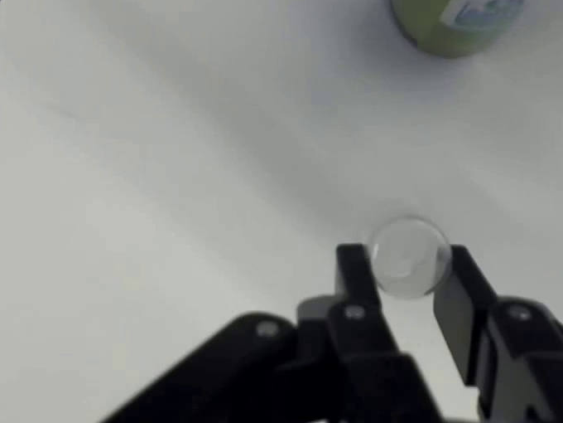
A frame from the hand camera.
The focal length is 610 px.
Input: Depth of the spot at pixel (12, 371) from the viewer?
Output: About 29.1 cm.
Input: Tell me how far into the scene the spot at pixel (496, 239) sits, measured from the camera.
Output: About 26.5 cm.
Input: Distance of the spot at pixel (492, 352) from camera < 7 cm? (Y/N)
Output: N.
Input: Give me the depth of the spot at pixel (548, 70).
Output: About 25.7 cm.
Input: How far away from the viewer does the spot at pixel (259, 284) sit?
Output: About 27.7 cm.
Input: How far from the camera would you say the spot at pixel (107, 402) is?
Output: About 28.9 cm.
